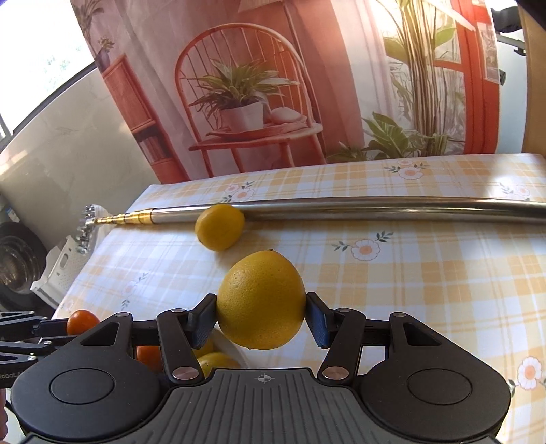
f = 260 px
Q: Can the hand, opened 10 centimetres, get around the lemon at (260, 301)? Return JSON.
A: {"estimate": true}
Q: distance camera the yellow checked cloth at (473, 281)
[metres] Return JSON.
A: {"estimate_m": 0.176}
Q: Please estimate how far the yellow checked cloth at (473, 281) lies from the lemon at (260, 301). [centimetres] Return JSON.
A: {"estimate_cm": 20.9}
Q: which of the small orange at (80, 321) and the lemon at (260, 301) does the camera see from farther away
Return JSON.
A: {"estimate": "small orange"}
